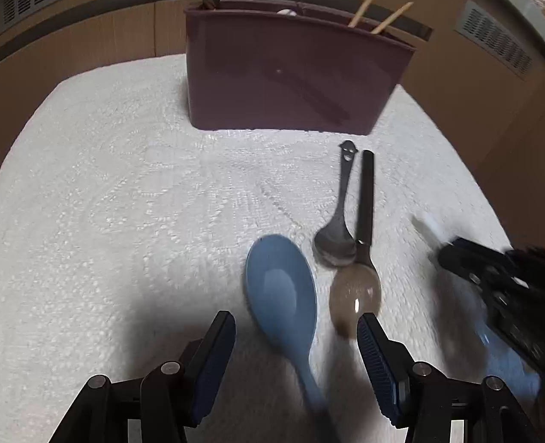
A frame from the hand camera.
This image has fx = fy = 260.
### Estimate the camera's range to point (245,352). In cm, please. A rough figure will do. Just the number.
12

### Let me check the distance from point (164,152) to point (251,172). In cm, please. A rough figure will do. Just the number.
7

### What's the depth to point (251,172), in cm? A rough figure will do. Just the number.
19

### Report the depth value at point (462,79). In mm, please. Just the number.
385

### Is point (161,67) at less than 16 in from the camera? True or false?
True.

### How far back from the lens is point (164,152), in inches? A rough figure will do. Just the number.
8

